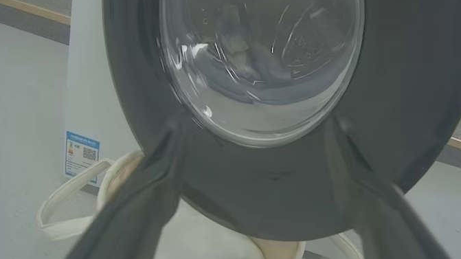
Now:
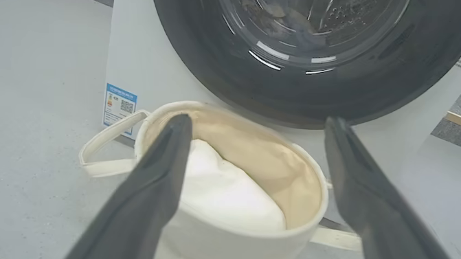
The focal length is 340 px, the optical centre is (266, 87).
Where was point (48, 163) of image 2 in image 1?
[5, 223]
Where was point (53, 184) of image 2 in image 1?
[12, 246]
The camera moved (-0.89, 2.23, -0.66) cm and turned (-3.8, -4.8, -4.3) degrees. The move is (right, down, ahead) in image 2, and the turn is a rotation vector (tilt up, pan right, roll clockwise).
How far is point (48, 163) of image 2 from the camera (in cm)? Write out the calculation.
Same point in image 1: (5, 223)
Lens distortion: too large to triangulate
Depth ≈ 66.7 cm
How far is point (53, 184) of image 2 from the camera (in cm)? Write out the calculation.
Same point in image 1: (12, 246)
Lens distortion: too large to triangulate
Depth ≈ 63.0 cm
